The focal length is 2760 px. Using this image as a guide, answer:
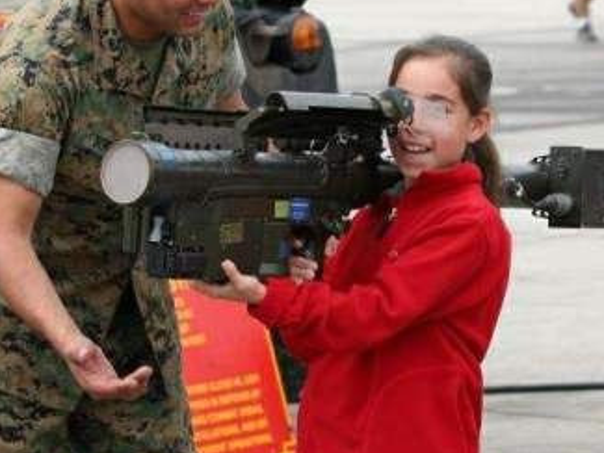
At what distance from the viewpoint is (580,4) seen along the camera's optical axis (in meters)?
22.4

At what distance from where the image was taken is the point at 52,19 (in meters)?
5.00

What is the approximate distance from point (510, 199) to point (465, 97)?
0.21m

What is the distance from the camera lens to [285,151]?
4474 mm

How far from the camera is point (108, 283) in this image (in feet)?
16.8

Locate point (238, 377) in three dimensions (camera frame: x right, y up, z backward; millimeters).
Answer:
(-172, -414, -7564)

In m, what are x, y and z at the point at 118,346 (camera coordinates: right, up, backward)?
(-0.34, -0.22, -5.19)

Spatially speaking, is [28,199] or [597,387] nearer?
[28,199]

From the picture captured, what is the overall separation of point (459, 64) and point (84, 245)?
0.80 metres

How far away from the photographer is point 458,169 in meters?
4.72

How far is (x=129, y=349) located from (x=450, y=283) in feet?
2.58

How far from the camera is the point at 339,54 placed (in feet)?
70.1

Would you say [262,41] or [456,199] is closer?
[456,199]

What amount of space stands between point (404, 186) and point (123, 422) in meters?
0.79

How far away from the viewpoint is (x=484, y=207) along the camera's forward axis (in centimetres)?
473

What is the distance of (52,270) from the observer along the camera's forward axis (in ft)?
16.6

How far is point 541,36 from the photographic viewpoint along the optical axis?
2362cm

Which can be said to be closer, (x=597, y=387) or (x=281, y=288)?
(x=281, y=288)

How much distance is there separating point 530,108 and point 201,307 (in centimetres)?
1018

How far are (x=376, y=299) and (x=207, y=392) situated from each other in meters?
2.93

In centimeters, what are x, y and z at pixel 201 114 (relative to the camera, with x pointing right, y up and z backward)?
(-16, 18, -452)
